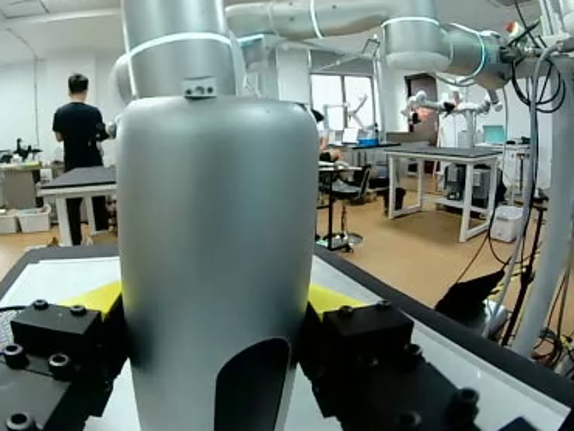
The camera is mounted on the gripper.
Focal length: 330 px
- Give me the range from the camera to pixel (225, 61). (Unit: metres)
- It's roughly 0.258 metres from the lens.
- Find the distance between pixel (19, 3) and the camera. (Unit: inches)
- 79.6 inches or so.
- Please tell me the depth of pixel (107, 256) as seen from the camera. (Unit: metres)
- Around 0.622 metres.
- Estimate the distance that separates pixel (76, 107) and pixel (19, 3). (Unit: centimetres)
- Estimated: 159.4 centimetres.
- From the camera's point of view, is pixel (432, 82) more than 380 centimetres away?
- Yep.
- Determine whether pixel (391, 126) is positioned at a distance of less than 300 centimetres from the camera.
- Nope.
